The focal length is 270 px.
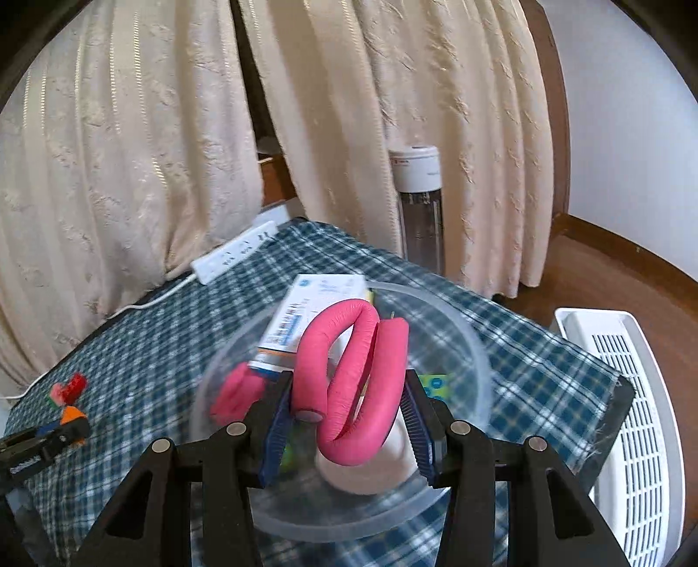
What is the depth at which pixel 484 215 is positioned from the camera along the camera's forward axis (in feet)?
2.80

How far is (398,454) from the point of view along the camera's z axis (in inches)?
5.32

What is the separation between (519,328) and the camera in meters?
0.21

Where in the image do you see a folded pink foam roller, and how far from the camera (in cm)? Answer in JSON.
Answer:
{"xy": [354, 384], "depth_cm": 11.0}

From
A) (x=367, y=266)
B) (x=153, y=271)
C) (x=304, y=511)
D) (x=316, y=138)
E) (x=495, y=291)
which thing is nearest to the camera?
(x=304, y=511)

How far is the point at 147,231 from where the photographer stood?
38.1 cm

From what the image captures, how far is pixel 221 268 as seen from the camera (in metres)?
0.45

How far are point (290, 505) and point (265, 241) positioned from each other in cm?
46.0

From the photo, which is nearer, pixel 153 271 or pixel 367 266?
pixel 367 266

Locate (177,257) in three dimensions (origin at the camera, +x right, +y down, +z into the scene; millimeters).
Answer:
(-356, -101, 466)

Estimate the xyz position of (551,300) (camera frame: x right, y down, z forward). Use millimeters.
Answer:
(1100, -35, 1177)

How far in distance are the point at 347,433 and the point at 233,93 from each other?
51.1 centimetres

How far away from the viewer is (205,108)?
0.29m

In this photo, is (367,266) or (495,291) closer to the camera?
(367,266)

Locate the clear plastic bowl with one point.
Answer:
[473,349]

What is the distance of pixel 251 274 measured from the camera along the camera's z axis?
0.42 metres

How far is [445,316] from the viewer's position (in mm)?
206

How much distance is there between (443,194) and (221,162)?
2.135 ft

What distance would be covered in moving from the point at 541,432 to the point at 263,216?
0.60m
